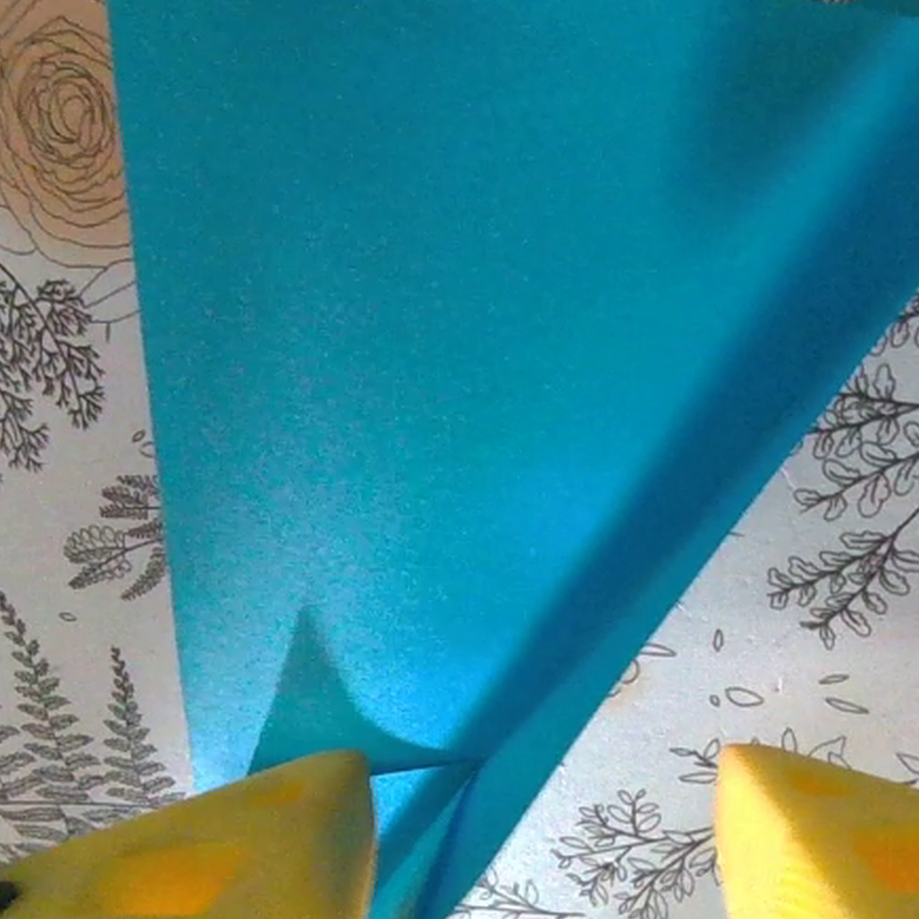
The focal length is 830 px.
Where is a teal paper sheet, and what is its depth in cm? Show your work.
Position in the image: (518, 254)
Edges: (112, 15), (743, 507)
Span in the image = √((743 - 112)² + (507 - 15)²) = 800 px
Physical span ≈ 10.9 cm
Distance from the camera = focal length · physical span / span in the image = 830 · 10.9 / 800 = 11.3 cm
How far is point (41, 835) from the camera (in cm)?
16.3
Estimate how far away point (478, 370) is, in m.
0.110
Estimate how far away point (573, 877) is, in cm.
13.6
